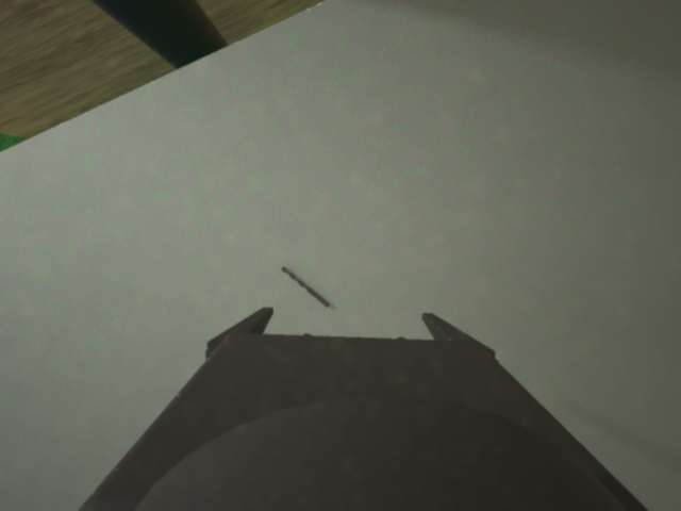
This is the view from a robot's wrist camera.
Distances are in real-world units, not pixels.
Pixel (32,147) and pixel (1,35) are 429 millimeters apart.
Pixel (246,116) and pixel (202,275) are 151 millimeters apart.
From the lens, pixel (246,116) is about 221 millimeters away.
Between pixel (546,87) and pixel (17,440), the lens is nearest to pixel (546,87).
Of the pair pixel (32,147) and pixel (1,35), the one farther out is pixel (1,35).
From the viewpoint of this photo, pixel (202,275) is 251 millimeters away.
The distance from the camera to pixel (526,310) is 258 millimeters.
